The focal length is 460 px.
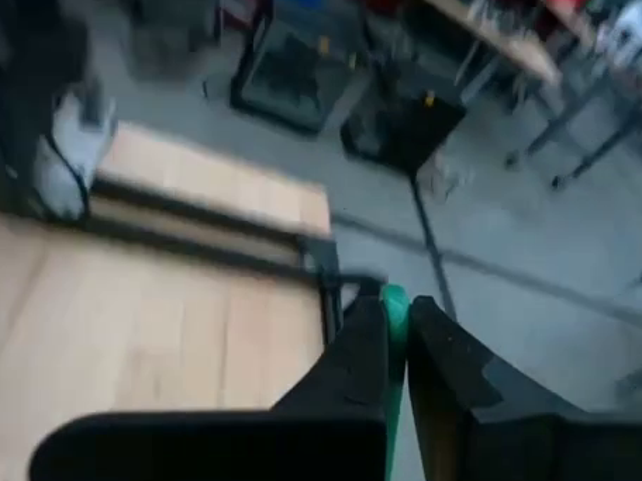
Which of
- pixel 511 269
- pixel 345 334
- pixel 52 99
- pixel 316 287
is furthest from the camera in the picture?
pixel 511 269

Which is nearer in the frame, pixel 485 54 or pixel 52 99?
pixel 52 99

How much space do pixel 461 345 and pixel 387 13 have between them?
3601mm

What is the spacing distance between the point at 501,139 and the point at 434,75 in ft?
5.736

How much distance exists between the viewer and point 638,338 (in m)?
2.741

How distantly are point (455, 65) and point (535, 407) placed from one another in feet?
11.124

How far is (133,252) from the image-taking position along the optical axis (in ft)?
1.561

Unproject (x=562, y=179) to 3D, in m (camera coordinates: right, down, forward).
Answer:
(2.009, -0.509, 3.638)

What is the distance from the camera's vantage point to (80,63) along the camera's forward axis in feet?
0.700

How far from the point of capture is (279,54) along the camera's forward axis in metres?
2.032

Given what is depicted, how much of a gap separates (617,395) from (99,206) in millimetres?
2637

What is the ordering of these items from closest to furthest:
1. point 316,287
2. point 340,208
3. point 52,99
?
1. point 52,99
2. point 316,287
3. point 340,208

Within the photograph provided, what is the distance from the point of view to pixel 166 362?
0.422 meters

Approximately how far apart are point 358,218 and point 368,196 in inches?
8.49

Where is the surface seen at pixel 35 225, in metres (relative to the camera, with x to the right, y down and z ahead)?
(-0.271, -0.014, 0.444)

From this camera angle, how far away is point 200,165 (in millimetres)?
589

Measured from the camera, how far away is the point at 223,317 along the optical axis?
479 mm

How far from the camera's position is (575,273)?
289.2cm

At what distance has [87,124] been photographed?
49.7 cm

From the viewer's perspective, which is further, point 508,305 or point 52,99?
point 508,305

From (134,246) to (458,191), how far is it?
2.590 m

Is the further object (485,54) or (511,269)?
(485,54)

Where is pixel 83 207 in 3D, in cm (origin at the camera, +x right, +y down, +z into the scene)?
(-23.5, -3.3, 46.1)
